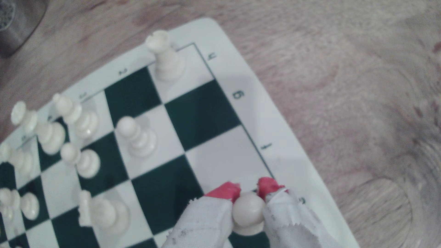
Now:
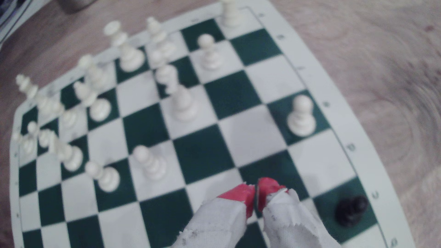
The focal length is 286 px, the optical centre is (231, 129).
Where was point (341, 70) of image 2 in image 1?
[327, 141]
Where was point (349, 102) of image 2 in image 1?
[335, 192]
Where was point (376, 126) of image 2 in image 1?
[370, 220]
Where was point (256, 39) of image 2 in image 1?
[203, 100]
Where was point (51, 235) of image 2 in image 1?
out of view
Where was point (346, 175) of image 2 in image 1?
out of view
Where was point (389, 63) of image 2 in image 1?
[391, 116]
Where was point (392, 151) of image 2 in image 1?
out of view
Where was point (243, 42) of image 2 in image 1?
[186, 108]
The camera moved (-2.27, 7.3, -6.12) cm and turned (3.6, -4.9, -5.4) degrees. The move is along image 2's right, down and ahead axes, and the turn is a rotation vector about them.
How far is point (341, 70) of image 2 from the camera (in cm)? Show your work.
In image 1: (327, 141)
Lens distortion: too large to triangulate
Depth by eye: about 21.8 cm
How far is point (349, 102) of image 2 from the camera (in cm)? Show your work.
In image 1: (335, 192)
Lens distortion: too large to triangulate
Depth by eye: about 20.3 cm
